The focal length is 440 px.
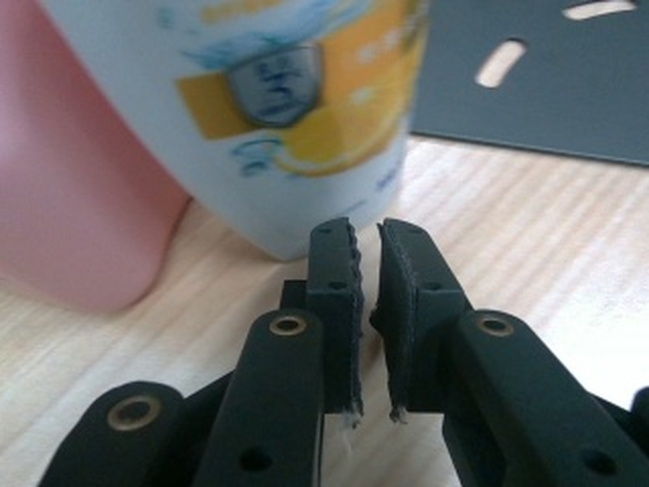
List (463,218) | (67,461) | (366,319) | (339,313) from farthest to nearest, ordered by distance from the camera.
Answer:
(463,218)
(366,319)
(339,313)
(67,461)

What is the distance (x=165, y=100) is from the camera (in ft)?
0.21

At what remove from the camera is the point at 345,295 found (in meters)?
0.07

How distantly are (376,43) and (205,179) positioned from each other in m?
0.04

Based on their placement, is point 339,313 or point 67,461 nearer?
point 67,461

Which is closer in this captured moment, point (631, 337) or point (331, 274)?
point (331, 274)

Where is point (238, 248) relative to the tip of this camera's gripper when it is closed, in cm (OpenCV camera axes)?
(-3.4, -0.6, 1.2)

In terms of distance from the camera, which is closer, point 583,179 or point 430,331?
point 430,331

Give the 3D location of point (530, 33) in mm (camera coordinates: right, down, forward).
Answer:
(71, -73, 151)

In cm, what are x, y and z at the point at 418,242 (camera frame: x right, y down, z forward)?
(1.8, 0.0, 8.6)

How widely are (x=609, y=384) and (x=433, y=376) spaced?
0.189 ft

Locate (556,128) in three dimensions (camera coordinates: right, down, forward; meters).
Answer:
(0.071, -0.035, 0.133)

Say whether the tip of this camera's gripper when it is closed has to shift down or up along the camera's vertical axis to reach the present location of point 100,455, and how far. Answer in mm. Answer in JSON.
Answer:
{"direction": "down", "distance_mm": 16}

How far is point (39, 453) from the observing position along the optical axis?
10.5 centimetres

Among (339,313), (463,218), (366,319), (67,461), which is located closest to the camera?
(67,461)

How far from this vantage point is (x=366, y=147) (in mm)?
90

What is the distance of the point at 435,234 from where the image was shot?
0.403 ft

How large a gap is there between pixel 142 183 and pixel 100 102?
0.96 inches

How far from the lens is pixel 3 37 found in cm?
6.5

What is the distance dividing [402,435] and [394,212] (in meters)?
0.06

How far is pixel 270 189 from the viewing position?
0.291 ft

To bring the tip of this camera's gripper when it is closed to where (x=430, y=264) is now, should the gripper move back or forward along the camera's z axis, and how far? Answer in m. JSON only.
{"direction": "back", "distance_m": 0.035}

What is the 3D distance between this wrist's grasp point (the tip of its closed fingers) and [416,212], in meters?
0.03

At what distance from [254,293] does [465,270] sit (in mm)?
57

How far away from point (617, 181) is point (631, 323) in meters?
0.04

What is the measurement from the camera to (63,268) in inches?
3.69

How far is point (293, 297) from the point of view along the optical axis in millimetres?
87
